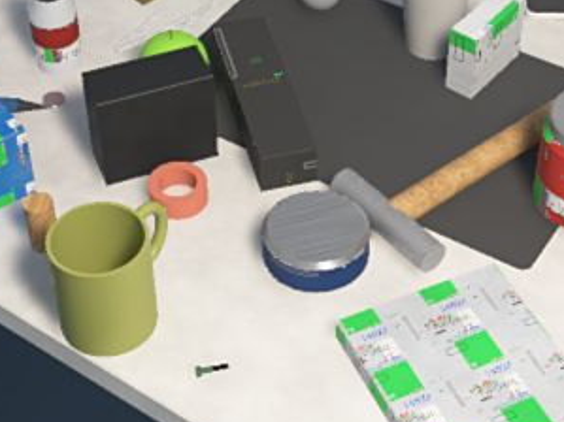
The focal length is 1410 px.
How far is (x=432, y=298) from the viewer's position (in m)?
1.071

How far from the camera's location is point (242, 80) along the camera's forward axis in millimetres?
1219

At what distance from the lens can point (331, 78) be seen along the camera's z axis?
1.279 metres

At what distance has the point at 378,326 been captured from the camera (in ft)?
3.454

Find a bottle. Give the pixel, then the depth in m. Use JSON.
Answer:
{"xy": [53, 25], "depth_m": 1.246}

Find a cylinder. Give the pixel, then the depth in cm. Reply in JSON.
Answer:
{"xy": [38, 219], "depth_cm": 110.7}

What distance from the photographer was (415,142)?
3.996 feet

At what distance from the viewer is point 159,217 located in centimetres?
108.2
